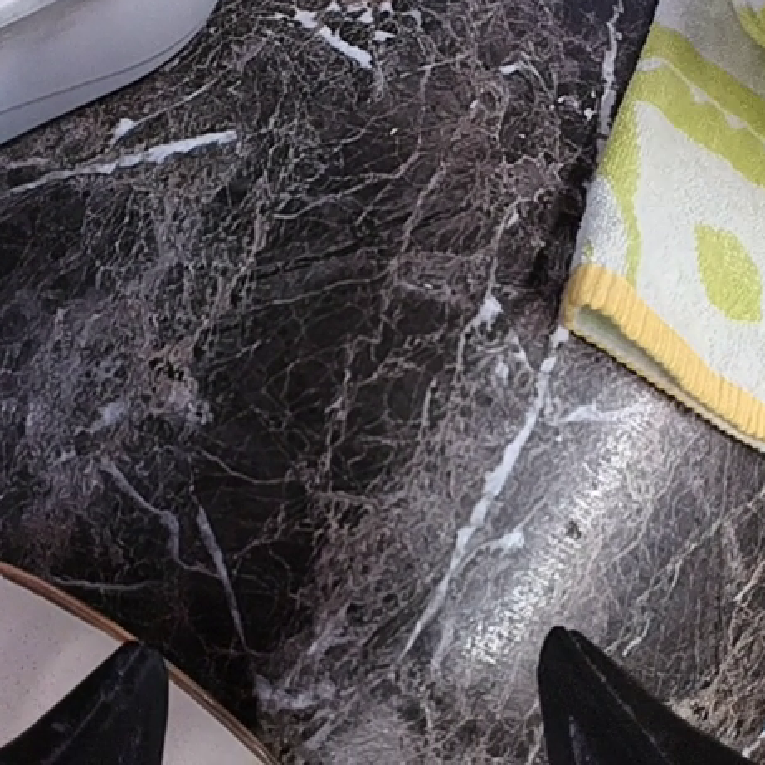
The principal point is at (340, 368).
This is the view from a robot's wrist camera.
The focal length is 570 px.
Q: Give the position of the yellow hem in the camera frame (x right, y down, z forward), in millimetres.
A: [74, -22, 152]
